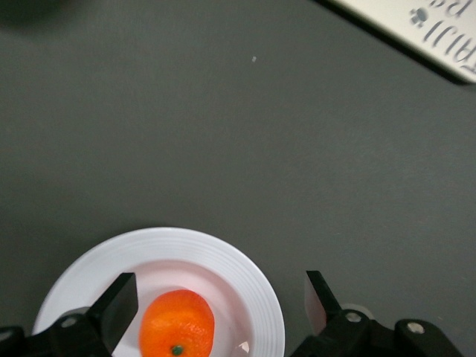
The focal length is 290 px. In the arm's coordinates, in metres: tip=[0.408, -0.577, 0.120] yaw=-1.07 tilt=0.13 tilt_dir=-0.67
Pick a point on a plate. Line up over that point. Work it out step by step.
Plate: pixel (169, 259)
Going straight down, the gripper lands at: (216, 248)
Offset right in the picture ≈ -0.042 m
Offset up in the picture ≈ -0.011 m
Picture right, in the arm's axes = (cos(yaw), sin(yaw)) = (cos(-1.07), sin(-1.07)) = (0.480, -0.877)
Picture up, in the arm's axes = (-sin(yaw), cos(yaw)) = (0.877, 0.480)
Move = offset right × picture right + offset up × picture up = -0.042 × (0.480, -0.877) + (-0.011) × (0.877, 0.480) = (-0.030, 0.032) m
Goal = tip + move = (0.408, -0.577) + (-0.030, 0.032) = (0.378, -0.545) m
Distance to move = √((-0.030)² + 0.032²) = 0.044 m
Already lined up (within 0.02 m)? 0.044 ≥ 0.02, so no
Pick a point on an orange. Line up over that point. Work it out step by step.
Orange: pixel (177, 325)
Going straight down, the gripper lands at: (216, 248)
Offset right in the picture ≈ -0.033 m
Offset up in the picture ≈ -0.052 m
Picture right, in the arm's axes = (cos(yaw), sin(yaw)) = (cos(-1.07), sin(-1.07)) = (0.480, -0.877)
Picture up, in the arm's axes = (-sin(yaw), cos(yaw)) = (0.877, 0.480)
Move = offset right × picture right + offset up × picture up = -0.033 × (0.480, -0.877) + (-0.052) × (0.877, 0.480) = (-0.061, 0.004) m
Goal = tip + move = (0.408, -0.577) + (-0.061, 0.004) = (0.347, -0.573) m
Distance to move = √((-0.061)² + 0.004²) = 0.061 m
Already lined up (within 0.02 m)? 0.061 ≥ 0.02, so no
